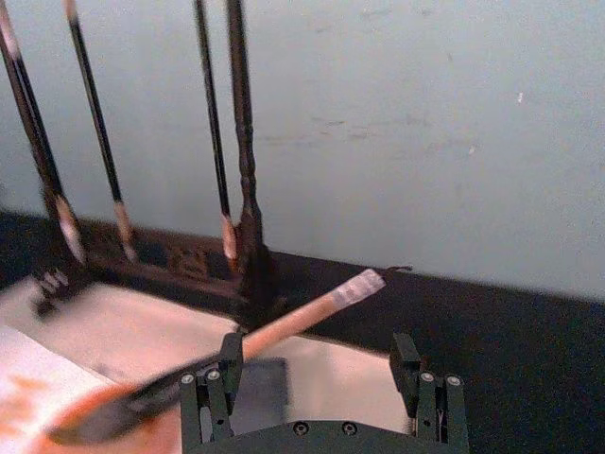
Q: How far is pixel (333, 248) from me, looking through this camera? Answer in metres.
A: 0.502 metres
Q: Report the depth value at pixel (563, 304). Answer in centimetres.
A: 38.0 centimetres
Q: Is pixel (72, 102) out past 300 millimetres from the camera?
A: yes
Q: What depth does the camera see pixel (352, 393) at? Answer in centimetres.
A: 30.1 centimetres
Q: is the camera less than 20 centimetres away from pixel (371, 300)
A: no
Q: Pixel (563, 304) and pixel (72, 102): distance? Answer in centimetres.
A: 71.4 centimetres
